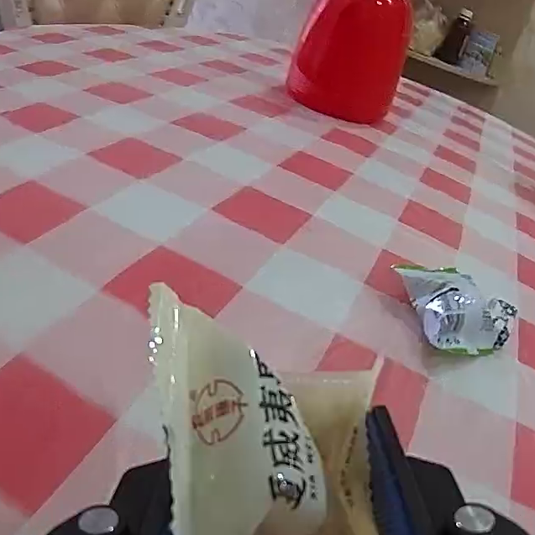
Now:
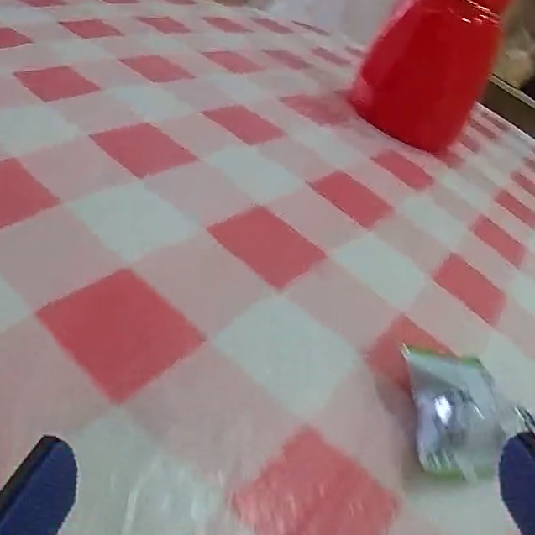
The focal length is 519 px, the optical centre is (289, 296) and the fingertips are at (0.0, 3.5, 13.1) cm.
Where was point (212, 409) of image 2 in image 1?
[263, 334]
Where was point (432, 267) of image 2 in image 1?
[397, 213]
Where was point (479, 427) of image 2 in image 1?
[471, 314]
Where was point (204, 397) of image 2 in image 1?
[254, 327]
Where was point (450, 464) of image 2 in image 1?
[457, 345]
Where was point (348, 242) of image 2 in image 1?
[325, 203]
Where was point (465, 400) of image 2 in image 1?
[455, 292]
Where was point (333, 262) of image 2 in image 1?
[317, 219]
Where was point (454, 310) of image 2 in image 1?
[424, 242]
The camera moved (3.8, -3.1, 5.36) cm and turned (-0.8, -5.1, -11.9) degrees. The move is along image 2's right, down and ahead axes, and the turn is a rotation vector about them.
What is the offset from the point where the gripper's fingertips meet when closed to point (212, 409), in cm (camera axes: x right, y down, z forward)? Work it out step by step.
Match in image 1: (263, 334)
Lens distortion: small
With the camera's turn undone = (263, 334) rotated by (0.8, 5.1, 11.9) degrees = (302, 325)
Parallax in x = 302 - 212 = 90 px
Pixels from centre = 302 - 289 = 13 px
Depth = (focal length * move right - pixels from centre * move ahead) / parallax = (519 * 3.8 - 13 * 5.36) / 90 = (1972.2 - 69.68) / 90 = 1902.52 / 90 = 21.1 cm
Right of the camera = (x - centre x) * depth / focal length = (212 - 289) * 21.1 / 519 = -3.1 cm
Down from the camera = (y - centre y) * depth / focal length = (409 - 296) * 21.1 / 519 = 4.6 cm
From the fingertips = (right, down, depth) - fingertips = (-3.1, 4.6, 21.1) - (0.0, 3.5, 13.1) = (-3.1, 1.1, 8.0) cm
Between the fingers? no
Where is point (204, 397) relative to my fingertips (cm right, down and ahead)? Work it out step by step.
Match in image 1: (254, 327)
Lens distortion: small
With the camera's turn undone = (254, 327) rotated by (0.8, 5.1, 11.9) degrees = (295, 317)
Parallax in x = 295 - 204 = 91 px
Pixels from centre = 295 - 289 = 6 px
Depth = (focal length * move right - pixels from centre * move ahead) / parallax = (519 * 3.8 - 6 * 5.36) / 91 = (1972.2 - 32.16) / 91 = 1940.04 / 91 = 21.3 cm
Right of the camera = (x - centre x) * depth / focal length = (204 - 289) * 21.3 / 519 = -3.5 cm
Down from the camera = (y - centre y) * depth / focal length = (397 - 296) * 21.3 / 519 = 4.1 cm
From the fingertips = (right, down, depth) - fingertips = (-3.5, 4.1, 21.3) - (0.0, 3.5, 13.1) = (-3.5, 0.6, 8.2) cm
Between the fingers? no
